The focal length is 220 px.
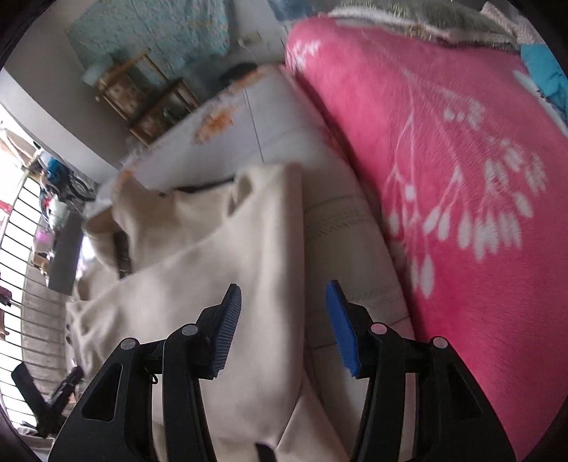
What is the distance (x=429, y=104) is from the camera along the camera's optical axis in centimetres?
13.1

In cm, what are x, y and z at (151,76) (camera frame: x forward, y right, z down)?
(111.6, -99.1, -120.5)

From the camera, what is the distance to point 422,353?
0.06 m

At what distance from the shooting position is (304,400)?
10.2 centimetres

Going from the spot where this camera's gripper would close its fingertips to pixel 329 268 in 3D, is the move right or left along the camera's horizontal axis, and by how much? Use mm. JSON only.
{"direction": "right", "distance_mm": 30}

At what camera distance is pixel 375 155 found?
16.8 cm

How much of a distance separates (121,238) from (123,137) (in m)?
1.62

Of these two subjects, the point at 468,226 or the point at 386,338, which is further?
the point at 468,226

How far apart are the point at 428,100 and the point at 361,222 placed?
0.13 m

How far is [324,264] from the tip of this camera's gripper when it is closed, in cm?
3.4

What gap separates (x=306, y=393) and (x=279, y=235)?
0.353 feet

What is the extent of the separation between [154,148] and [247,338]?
0.42 meters

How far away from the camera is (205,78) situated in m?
1.23

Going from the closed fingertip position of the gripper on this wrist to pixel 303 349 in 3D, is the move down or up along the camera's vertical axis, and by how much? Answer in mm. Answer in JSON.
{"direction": "down", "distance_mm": 34}

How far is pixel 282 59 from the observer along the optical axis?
1258 mm

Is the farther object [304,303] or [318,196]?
[318,196]

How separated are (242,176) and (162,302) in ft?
0.45

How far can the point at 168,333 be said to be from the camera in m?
0.15

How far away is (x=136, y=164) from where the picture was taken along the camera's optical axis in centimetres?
38.9

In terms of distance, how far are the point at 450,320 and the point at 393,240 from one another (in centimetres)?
7.2

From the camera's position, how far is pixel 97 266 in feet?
0.86

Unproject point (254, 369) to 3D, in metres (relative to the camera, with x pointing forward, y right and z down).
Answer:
(0.119, -0.017, 0.085)

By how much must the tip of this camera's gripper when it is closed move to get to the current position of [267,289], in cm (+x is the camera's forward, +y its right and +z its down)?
(1.2, -1.1, -0.1)

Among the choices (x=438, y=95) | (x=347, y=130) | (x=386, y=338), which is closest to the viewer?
(x=386, y=338)

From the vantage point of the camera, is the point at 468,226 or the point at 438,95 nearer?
the point at 468,226

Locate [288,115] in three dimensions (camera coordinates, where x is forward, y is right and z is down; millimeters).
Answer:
(227, 8, -139)

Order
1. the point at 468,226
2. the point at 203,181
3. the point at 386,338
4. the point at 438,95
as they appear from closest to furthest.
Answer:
the point at 386,338
the point at 468,226
the point at 438,95
the point at 203,181
